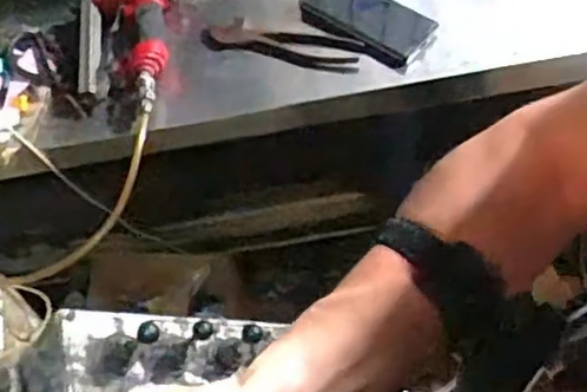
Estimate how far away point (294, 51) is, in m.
1.007
